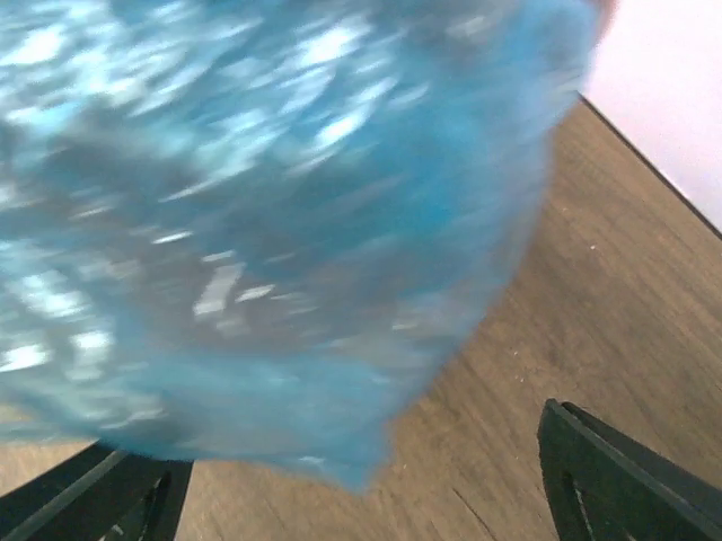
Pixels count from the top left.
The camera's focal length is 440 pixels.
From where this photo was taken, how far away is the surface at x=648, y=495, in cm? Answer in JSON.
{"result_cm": 6.0}

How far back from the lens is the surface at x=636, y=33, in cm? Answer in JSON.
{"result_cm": 51.4}

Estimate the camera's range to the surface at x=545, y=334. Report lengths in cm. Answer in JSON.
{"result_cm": 41.1}

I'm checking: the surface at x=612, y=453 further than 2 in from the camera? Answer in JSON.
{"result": true}

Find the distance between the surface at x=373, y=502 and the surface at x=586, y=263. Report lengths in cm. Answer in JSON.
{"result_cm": 31.8}

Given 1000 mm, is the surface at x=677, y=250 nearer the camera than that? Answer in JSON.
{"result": true}

